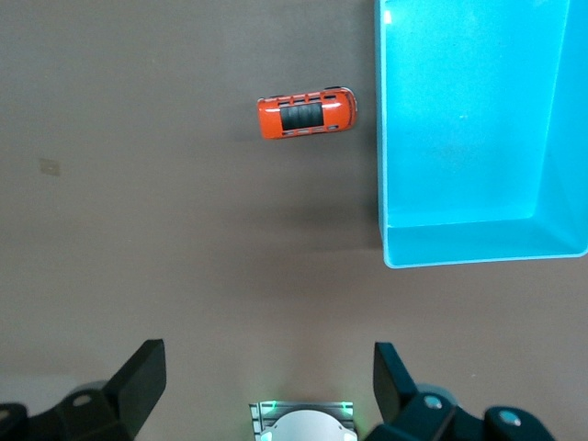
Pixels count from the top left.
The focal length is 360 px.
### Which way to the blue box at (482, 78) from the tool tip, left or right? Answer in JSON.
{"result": "right"}

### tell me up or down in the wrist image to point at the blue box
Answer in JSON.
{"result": "up"}

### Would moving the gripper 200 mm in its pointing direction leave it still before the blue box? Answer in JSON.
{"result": true}

